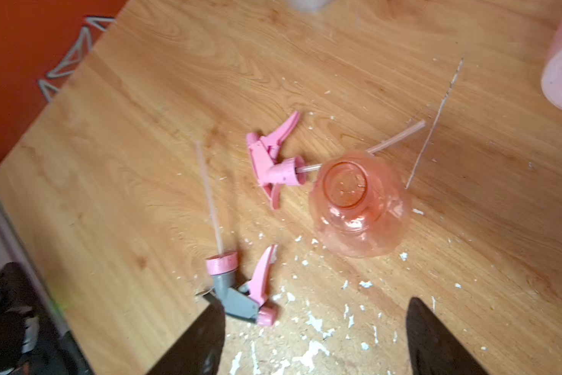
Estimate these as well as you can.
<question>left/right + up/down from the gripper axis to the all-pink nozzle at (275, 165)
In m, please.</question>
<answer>Left by 0.049 meters, down by 0.039 meters.</answer>
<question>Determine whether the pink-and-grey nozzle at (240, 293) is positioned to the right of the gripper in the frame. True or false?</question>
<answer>False.</answer>
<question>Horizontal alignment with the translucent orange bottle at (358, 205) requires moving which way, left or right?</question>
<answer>Right.</answer>
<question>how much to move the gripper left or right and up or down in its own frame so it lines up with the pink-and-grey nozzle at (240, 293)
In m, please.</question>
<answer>Left by 0.080 meters, down by 0.136 meters.</answer>
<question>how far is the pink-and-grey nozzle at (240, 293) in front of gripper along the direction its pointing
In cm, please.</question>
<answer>11.7 centimeters.</answer>
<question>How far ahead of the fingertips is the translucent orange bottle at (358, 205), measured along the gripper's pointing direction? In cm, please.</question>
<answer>6.6 centimeters.</answer>
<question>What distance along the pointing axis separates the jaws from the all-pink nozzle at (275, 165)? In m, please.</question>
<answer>0.195 meters.</answer>
